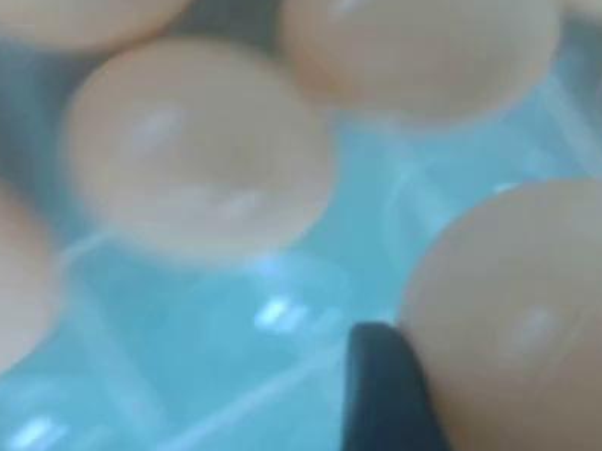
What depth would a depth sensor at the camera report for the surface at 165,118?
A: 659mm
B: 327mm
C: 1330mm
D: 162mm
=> D
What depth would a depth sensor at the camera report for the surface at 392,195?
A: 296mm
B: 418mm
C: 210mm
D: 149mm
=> C
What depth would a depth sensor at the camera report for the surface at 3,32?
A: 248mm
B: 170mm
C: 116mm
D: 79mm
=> B
